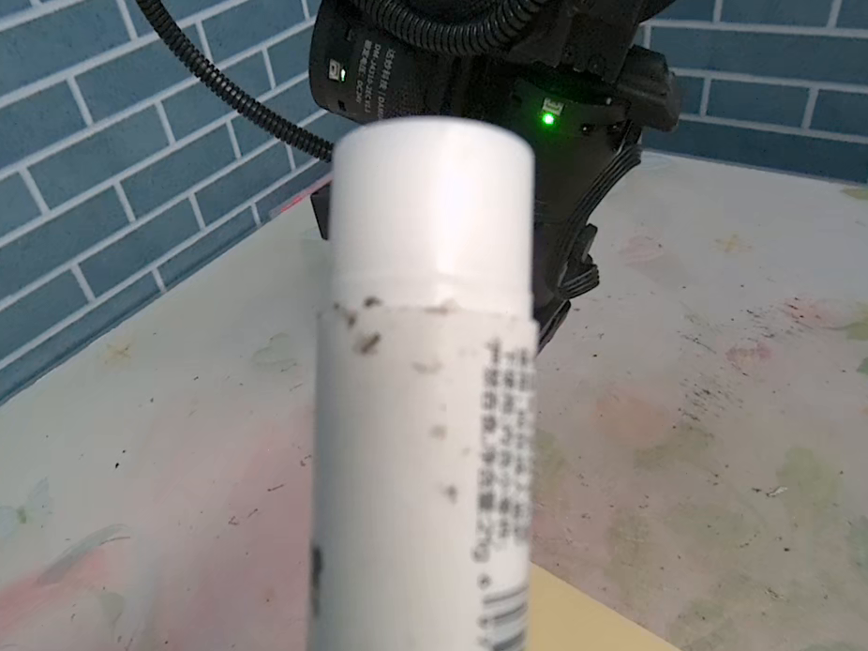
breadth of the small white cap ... 2 centimeters
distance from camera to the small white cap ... 7 centimeters
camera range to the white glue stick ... 6 centimeters
